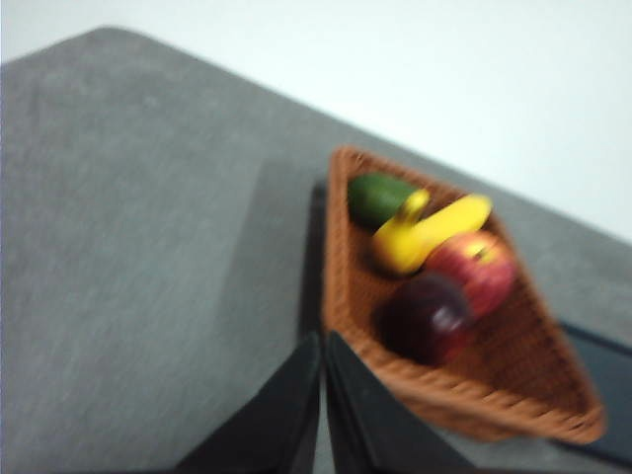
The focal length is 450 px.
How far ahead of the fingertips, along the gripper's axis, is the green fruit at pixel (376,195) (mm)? Roughly 315 millimeters ahead of the tips.
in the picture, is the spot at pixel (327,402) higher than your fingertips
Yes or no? No.
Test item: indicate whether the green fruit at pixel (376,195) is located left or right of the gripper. Should be right.
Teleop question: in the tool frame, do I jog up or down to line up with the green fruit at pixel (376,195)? It's down.
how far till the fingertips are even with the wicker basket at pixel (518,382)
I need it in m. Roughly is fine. 0.17 meters or so.
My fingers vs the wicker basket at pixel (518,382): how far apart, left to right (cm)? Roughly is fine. 14 centimeters to the right, roughly.
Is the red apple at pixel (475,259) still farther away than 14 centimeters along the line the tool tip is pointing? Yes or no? Yes.
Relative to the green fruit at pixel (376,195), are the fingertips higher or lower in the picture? In the picture, the fingertips appear lower than the green fruit at pixel (376,195).
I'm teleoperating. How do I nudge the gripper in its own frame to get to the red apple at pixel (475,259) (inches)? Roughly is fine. You'd move 5 inches to the right, 3 inches down and 9 inches forward.
